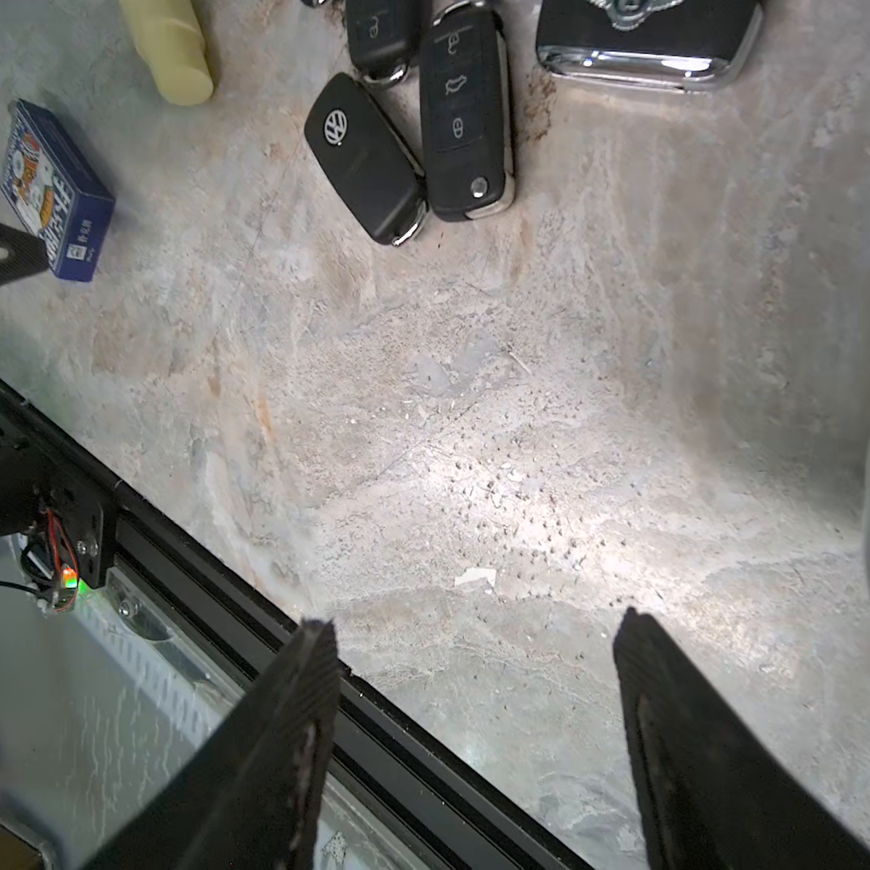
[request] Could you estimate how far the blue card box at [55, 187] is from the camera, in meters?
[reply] About 0.308 m from the camera.
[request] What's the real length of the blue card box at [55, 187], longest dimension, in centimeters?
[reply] It measures roughly 10.8 cm.
